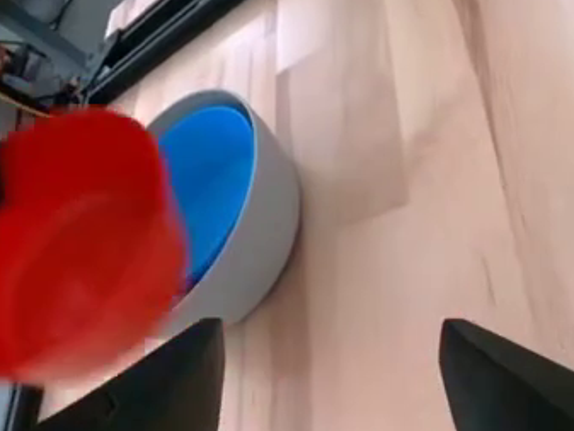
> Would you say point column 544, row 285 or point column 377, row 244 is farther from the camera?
point column 377, row 244
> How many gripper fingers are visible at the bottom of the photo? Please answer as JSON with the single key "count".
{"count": 2}
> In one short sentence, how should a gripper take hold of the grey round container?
It should grip the exposed rim on the right side, with one finger inside and one outside.
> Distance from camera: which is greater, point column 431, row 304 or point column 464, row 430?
point column 431, row 304
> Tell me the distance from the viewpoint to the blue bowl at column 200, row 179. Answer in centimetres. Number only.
37.3
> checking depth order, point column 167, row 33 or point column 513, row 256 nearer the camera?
point column 513, row 256
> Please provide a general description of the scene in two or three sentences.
The view looks down on a pale wooden surface, with the two dark fingers of a gripper at the bottom edge. A blurred red object, resembling a bowl or cup, is at the left, partly in front of a grey round container that has something blue inside it. Some dark equipment is visible in the upper left corner.
